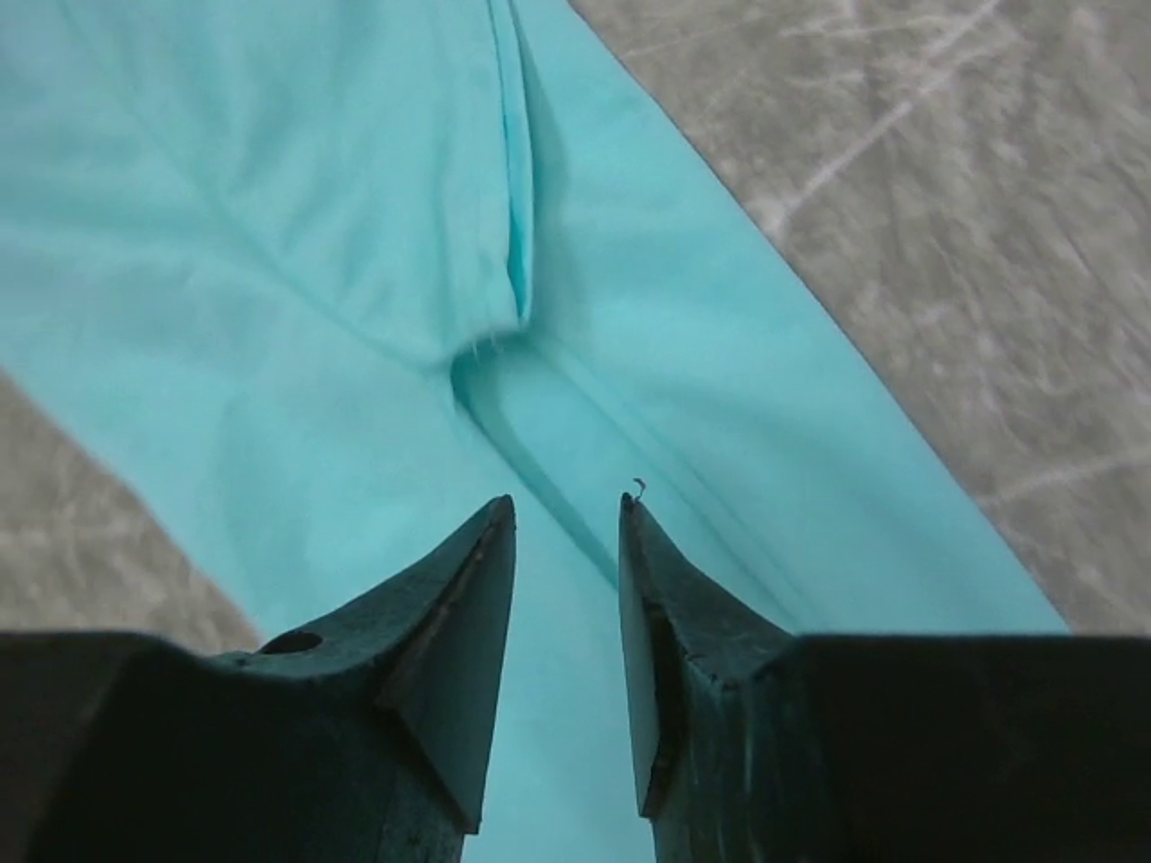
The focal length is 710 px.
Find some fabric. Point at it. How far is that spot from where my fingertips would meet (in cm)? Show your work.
Where the fingertips would meet: pixel (564, 515), depth ≈ 14.9 cm
Fabric: pixel (362, 268), depth ≈ 23.2 cm
Forward = object depth - fingertip depth = 23.2 - 14.9 = 8.3 cm
Right of the fingertips ≈ -7.0 cm
Down from the fingertips ≈ -7.1 cm
Straight-line distance = √(forward² + right² + down²) = √(8.3² + (-7.0)² + (-7.1)²) = 13.0 cm
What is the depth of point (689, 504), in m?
0.263
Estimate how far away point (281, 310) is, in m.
0.242
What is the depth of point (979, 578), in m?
0.256
